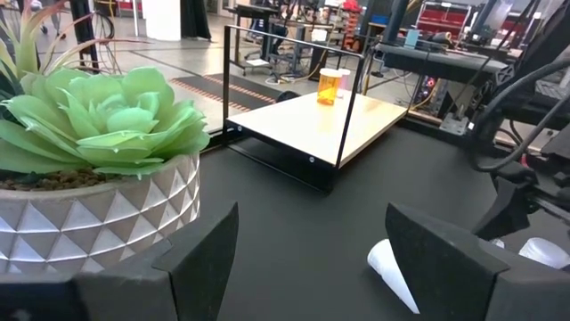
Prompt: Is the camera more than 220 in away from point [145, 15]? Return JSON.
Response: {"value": false}

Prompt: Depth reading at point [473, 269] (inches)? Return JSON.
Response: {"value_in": 2.5}

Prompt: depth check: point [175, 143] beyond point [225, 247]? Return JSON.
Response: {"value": true}

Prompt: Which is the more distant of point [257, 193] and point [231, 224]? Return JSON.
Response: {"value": "point [257, 193]"}

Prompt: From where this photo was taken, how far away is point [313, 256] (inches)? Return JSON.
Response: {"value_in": 11.1}

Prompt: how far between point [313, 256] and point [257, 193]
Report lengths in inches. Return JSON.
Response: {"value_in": 4.4}

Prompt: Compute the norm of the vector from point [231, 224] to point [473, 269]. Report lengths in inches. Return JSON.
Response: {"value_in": 2.6}

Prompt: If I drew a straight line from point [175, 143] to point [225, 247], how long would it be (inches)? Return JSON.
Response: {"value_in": 3.1}

